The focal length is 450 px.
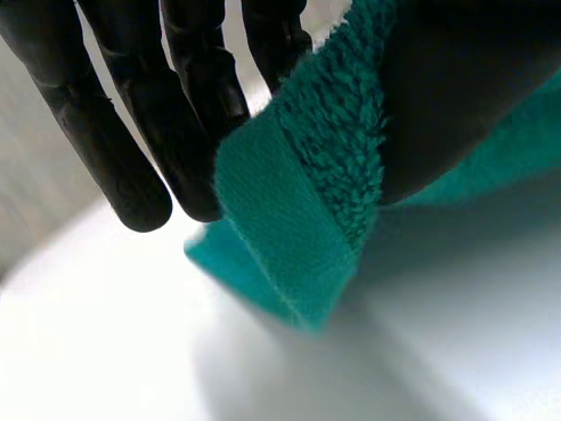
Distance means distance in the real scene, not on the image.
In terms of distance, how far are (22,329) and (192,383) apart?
29.0 cm

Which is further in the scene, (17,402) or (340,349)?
(17,402)

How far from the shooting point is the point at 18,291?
0.562 meters

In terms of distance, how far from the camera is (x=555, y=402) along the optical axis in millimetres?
172

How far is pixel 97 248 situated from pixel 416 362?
0.429 meters

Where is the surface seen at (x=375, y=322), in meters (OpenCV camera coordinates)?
(0.051, 0.060, 0.241)

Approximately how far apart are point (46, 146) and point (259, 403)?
0.503m

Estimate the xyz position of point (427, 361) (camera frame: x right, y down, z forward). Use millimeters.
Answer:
(69, 71, 211)

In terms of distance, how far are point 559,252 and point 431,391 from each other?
3.44 inches

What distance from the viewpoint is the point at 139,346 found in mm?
334

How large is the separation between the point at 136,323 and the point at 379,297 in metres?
0.211

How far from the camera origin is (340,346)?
24.2cm

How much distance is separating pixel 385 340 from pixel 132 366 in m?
0.192

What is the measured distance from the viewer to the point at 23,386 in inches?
14.51

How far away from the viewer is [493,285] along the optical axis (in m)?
0.219

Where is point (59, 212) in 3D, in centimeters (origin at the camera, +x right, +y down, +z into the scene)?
(-32.2, 0.3, 63.6)

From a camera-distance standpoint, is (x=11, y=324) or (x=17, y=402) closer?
(x=17, y=402)

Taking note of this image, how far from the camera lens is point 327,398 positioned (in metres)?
0.223

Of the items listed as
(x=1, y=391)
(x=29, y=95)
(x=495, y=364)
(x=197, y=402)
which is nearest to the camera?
(x=495, y=364)

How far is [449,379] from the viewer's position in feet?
0.653

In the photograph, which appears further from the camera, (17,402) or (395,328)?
(17,402)

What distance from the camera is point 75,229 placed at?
2.047 ft

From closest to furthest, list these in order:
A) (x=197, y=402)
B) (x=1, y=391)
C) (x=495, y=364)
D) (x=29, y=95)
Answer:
(x=495, y=364) < (x=197, y=402) < (x=1, y=391) < (x=29, y=95)
